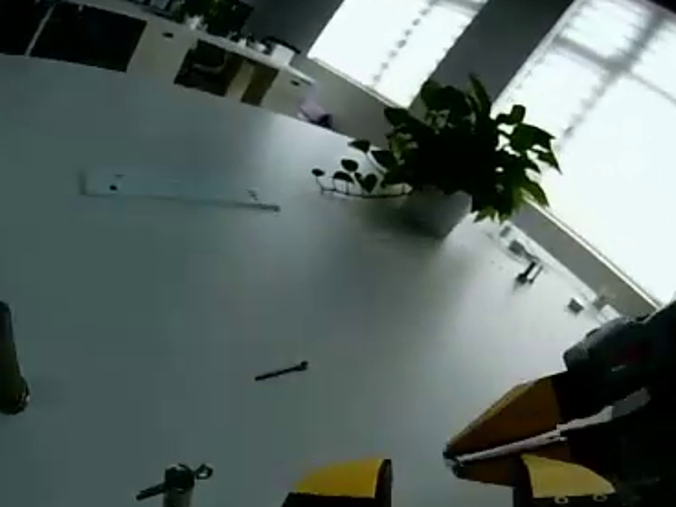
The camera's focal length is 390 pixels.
Query: Compare the depth of the point at 673,206 and the point at 287,109. Which is farther? Return JSON.
Result: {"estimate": "point at 287,109"}
Query: Compare the depth of the point at 450,349 and the point at 188,153. Which is farther? Return JSON.
Result: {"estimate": "point at 188,153"}
Query: Compare the depth of the point at 265,394 and the point at 485,19. Which is farther? Return JSON.
Result: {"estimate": "point at 485,19"}
Query: dist the point at 188,153 to the point at 485,19? I need it in cm. Return JSON.
Result: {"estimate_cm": 286.1}
Query: Find the depth of the point at 412,467. I need it in cm. Return JSON.
Result: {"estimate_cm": 27.1}
Query: Distance from the point at 412,467 to the point at 287,109? I need it in cm. Return JSON.
Result: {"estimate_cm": 335.0}
